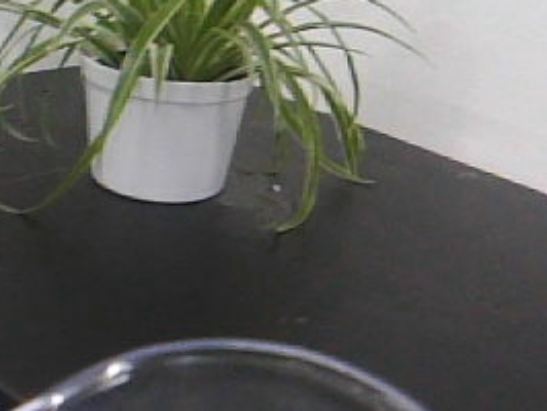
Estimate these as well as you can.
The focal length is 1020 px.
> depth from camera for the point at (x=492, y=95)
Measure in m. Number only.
1.26
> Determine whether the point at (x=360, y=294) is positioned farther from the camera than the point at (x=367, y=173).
No.
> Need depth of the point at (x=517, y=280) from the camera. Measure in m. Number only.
0.99
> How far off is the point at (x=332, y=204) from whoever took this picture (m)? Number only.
1.11
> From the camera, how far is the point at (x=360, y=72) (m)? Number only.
1.38
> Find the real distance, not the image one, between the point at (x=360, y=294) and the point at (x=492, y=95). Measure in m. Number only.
0.45
